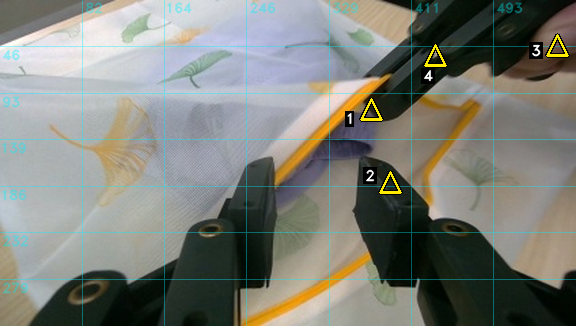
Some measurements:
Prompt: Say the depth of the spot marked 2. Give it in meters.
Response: ~0.084 metres.

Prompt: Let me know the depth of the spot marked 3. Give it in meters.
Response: ~0.135 metres.

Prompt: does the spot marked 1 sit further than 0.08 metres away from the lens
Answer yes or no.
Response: Yes.

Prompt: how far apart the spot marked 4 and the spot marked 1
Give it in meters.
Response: ~0.047 metres.

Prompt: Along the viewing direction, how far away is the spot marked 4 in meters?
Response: ~0.166 metres.

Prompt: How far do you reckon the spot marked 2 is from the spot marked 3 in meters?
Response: ~0.123 metres.

